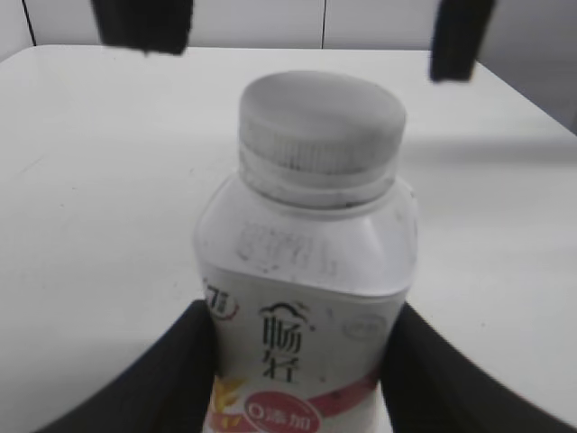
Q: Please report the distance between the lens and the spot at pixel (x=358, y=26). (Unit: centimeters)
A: 55.8 centimeters
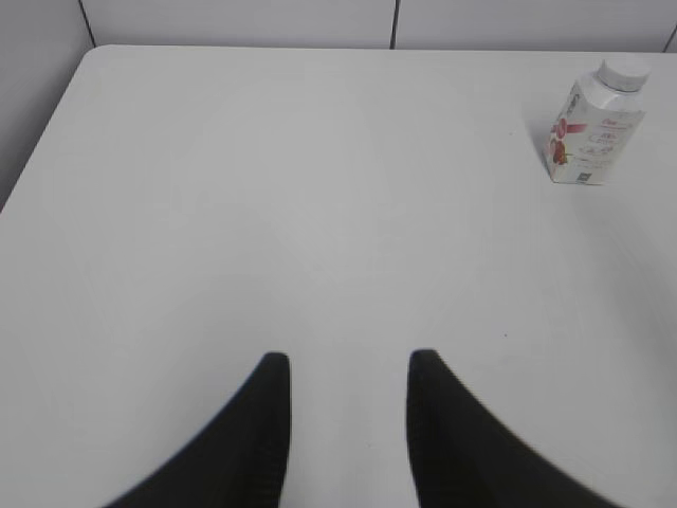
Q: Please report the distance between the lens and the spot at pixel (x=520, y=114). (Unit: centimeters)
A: 56.7 centimeters
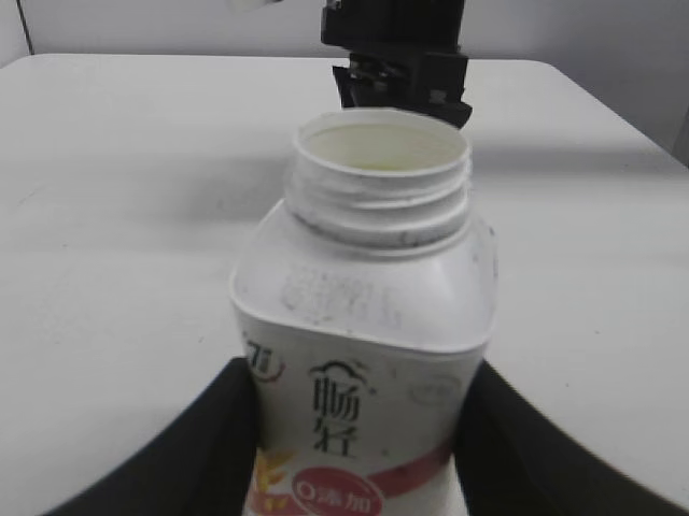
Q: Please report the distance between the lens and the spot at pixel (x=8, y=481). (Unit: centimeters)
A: 17.2 centimeters
